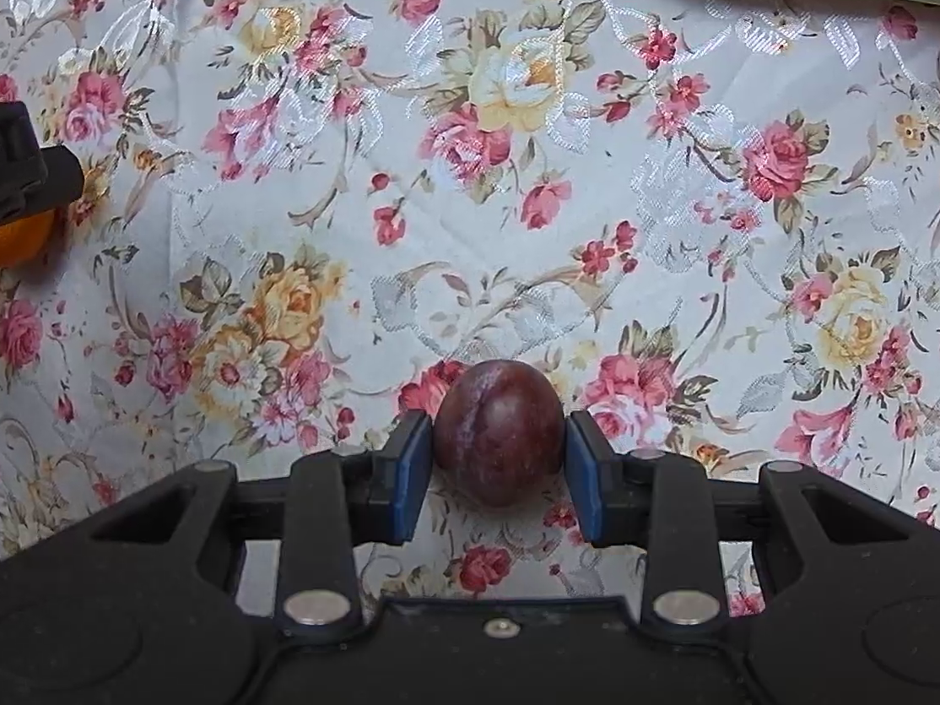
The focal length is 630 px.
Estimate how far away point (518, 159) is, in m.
0.167
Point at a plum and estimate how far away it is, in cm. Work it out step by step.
Location: (499, 421)
Endpoints: (444, 472), (554, 389)
Span in the image = √((554 − 444)² + (472 − 389)²) = 138 px
Real span ≈ 3.0 cm
Distance from the camera = focal length × real span / span in the image = 630 × 3.0 / 138 = 13.7 cm
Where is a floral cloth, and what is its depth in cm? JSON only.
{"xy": [350, 33], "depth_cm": 16.6}
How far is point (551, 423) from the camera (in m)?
0.130
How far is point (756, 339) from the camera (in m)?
0.166
